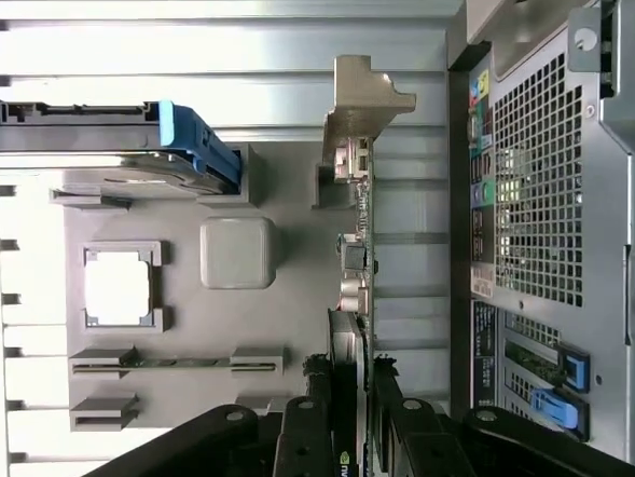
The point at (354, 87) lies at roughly 0.119 m from the camera.
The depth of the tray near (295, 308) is 0.306 m.
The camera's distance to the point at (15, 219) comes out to 0.319 m.
